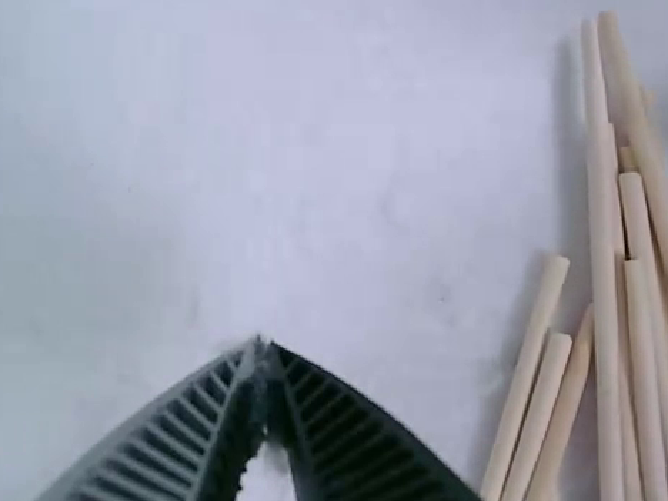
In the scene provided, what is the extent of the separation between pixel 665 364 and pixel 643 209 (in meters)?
0.04

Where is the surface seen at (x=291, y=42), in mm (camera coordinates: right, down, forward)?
(-12, -60, 185)

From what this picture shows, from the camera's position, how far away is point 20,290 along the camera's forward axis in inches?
7.15

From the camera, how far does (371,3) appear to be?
0.18 meters

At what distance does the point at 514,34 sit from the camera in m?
0.18

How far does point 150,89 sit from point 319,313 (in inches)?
3.20

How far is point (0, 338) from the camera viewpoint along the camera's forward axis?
181 mm

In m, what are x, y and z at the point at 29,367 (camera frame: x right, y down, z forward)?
(-0.087, 0.033, 0.180)

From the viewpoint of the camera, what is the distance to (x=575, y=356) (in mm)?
173

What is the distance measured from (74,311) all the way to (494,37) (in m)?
0.14

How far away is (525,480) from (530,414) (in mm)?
16

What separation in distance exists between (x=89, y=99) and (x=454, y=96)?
0.10 m

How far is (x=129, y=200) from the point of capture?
7.18 inches

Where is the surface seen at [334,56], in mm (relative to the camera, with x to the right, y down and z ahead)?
(0, -56, 184)

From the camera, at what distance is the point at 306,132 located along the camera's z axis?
183 mm

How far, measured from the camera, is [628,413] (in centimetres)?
17.1

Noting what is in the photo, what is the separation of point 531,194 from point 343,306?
0.06 m

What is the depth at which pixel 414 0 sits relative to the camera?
18.5 cm
